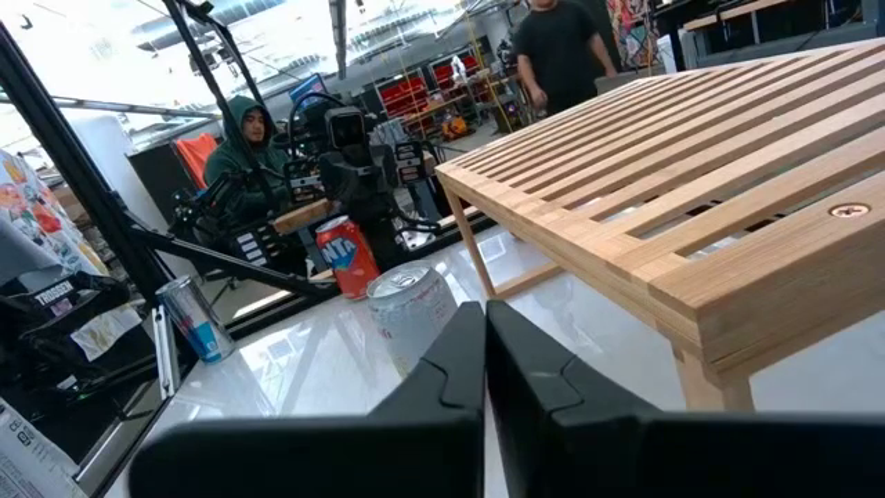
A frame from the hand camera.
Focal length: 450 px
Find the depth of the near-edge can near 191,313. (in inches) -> 27.0 inches
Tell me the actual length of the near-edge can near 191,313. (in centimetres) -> 14.0 centimetres
